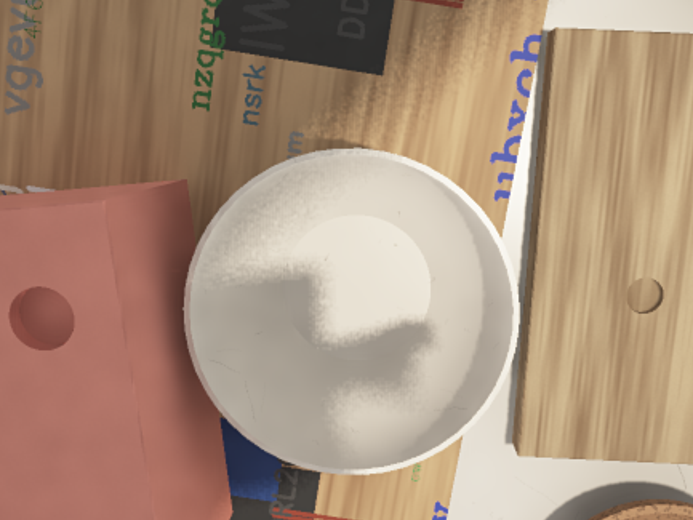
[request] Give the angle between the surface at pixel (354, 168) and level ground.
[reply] roughly 64°
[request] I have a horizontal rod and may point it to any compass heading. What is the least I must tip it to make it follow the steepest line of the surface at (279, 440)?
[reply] roughly 85°
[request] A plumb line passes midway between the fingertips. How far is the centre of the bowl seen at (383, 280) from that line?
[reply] roughly 1.5 cm
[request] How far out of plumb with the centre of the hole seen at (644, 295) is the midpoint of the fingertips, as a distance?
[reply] roughly 8.7 cm
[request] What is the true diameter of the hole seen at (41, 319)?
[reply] roughly 1.6 cm
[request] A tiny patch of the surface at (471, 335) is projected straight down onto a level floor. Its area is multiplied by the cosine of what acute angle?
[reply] roughly 58°
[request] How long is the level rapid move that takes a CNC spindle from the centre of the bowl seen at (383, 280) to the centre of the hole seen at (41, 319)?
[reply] roughly 7.6 cm
